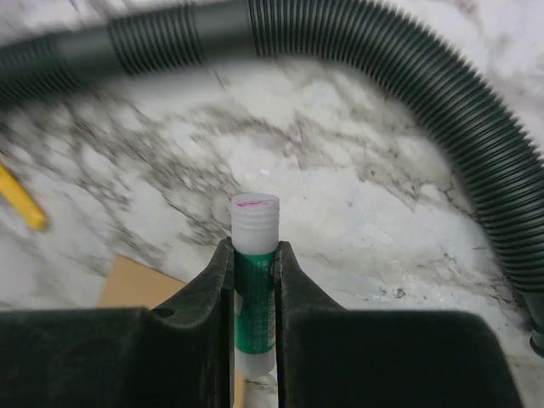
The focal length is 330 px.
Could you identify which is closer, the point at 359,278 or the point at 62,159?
the point at 359,278

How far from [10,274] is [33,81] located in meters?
0.166

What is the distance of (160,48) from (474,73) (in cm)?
21.3

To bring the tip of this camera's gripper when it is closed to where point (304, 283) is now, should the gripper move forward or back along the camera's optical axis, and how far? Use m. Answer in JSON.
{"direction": "back", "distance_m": 0.053}

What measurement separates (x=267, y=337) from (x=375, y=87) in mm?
204

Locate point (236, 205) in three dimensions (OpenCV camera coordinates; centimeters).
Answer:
(-1.5, 0.0, 13.0)

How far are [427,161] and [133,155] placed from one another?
235 millimetres

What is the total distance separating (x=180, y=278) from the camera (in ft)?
0.875

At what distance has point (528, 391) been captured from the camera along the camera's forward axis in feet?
0.746

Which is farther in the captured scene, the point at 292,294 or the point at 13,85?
the point at 13,85

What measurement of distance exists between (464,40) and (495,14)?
2.9 cm

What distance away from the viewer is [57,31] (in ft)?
0.779

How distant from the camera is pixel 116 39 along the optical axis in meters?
0.231

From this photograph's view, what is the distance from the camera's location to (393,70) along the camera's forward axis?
0.738 feet

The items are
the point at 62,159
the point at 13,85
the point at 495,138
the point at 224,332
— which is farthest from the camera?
the point at 62,159

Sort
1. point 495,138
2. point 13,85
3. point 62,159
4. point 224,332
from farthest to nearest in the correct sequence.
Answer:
point 62,159 > point 13,85 > point 495,138 > point 224,332

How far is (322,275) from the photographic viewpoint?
252 millimetres

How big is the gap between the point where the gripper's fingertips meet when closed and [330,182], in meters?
0.124

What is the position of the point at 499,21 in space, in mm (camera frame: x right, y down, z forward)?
(170, -140, 249)

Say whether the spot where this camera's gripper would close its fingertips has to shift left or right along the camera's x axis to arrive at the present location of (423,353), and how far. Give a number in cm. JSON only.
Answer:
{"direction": "right", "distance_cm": 2.0}

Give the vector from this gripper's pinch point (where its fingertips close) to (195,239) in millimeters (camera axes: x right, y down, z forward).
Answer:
(-57, 7, 118)

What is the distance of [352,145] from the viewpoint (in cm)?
25.6

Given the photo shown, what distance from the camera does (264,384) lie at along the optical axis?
252mm

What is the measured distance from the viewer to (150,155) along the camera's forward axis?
0.278m

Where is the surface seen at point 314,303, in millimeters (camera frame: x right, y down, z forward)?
(10, 24, 80)

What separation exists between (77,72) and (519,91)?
0.326 meters
